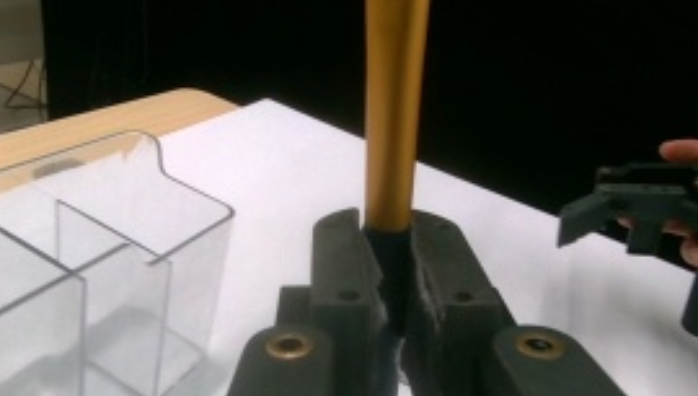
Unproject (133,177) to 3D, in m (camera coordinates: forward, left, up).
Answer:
(0.251, 0.098, 0.009)

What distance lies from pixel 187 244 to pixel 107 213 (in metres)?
0.064

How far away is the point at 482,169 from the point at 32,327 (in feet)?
3.655

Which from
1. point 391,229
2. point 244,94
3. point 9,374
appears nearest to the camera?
point 391,229

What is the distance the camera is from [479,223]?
0.490 m

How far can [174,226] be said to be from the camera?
253 millimetres

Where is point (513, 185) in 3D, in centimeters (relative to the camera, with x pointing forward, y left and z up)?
(118.0, -34.0, 2.6)

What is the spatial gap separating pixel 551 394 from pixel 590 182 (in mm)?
1153

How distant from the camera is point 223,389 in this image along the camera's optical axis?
0.262 metres

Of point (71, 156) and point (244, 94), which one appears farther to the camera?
point (244, 94)

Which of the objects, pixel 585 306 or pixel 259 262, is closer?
pixel 259 262

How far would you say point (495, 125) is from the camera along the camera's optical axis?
3.795 ft

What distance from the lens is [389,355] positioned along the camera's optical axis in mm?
100

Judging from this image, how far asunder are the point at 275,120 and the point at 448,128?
68.6 centimetres

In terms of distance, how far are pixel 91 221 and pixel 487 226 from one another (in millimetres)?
351

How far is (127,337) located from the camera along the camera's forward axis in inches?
7.80

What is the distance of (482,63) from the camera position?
1.129 m

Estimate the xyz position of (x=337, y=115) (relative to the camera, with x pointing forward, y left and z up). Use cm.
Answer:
(129.7, 2.8, 18.8)

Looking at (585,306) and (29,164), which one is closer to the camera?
(29,164)

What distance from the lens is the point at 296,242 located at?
39.1 centimetres

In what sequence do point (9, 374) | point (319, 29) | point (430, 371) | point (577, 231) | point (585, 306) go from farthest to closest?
point (319, 29)
point (585, 306)
point (577, 231)
point (9, 374)
point (430, 371)

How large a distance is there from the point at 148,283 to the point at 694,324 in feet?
1.169

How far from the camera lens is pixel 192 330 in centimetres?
24.7
